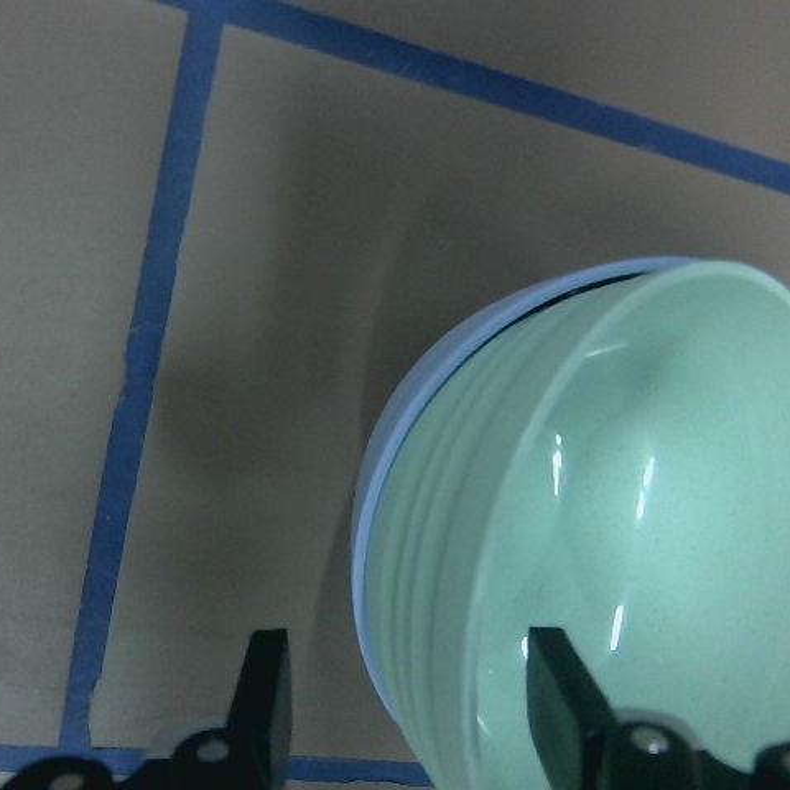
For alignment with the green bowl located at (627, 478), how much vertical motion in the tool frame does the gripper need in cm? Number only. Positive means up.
2.1
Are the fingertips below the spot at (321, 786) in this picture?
no
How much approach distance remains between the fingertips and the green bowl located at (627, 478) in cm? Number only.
9.5
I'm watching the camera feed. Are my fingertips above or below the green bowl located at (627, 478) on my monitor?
below
